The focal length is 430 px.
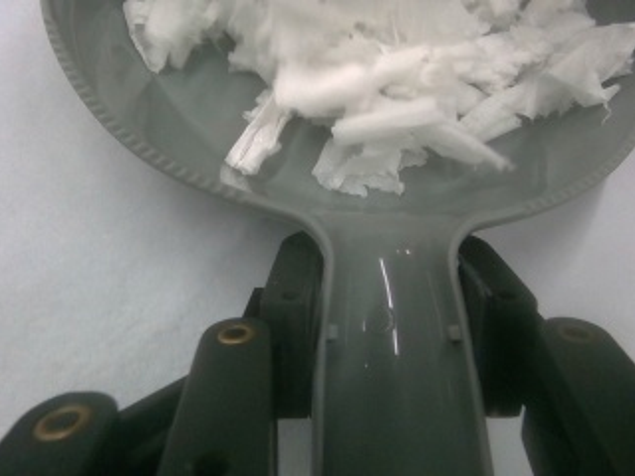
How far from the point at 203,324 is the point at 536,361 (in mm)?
70

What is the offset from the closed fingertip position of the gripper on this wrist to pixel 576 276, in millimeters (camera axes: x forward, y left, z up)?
(20, -67, -5)

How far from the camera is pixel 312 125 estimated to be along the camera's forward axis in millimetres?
113

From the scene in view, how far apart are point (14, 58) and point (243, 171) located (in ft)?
0.315

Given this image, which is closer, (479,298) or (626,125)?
(479,298)

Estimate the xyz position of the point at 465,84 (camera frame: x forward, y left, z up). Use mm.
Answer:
(122, -43, 44)

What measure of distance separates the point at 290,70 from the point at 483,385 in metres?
0.087

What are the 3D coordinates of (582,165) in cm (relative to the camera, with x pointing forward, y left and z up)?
(10.7, -6.8, 1.9)

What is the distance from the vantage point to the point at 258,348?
6.5cm

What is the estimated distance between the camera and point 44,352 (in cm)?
10.6

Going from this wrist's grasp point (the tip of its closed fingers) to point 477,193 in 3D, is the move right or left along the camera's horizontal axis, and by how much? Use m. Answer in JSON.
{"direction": "right", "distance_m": 0.024}

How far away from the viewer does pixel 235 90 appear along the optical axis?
0.122 m

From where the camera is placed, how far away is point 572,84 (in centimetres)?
12.4

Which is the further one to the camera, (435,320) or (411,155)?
(411,155)

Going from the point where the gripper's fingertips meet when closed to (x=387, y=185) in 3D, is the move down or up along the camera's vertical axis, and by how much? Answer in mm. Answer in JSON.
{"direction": "up", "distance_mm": 20}

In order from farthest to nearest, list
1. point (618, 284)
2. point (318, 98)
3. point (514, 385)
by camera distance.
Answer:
point (618, 284) > point (318, 98) > point (514, 385)

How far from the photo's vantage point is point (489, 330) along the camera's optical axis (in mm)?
70

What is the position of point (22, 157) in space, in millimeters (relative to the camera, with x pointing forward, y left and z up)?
(127, 84, 23)

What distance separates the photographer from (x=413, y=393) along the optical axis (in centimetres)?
6.6

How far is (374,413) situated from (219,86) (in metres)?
0.097

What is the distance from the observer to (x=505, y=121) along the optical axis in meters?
0.121

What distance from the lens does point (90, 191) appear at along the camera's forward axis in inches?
4.86

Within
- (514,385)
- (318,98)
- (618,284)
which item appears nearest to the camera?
(514,385)

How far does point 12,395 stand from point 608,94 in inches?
7.07

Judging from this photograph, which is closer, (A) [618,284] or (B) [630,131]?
(B) [630,131]

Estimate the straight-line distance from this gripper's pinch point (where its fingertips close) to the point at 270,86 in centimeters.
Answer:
5.7

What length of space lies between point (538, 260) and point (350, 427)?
90mm
